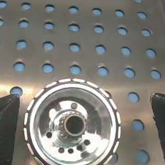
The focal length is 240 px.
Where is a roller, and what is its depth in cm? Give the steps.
Position in the image: (72, 127)
Edge pixels: (23, 128), (120, 128)
Size in pixels = 120 - 23 = 97 px
True size ≈ 4.3 cm
Depth = focal length × true size / size in pixels = 240 × 4.3 / 97 = 10.6 cm
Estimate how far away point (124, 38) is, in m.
0.15
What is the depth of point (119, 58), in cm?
14.7
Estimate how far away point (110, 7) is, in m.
0.17
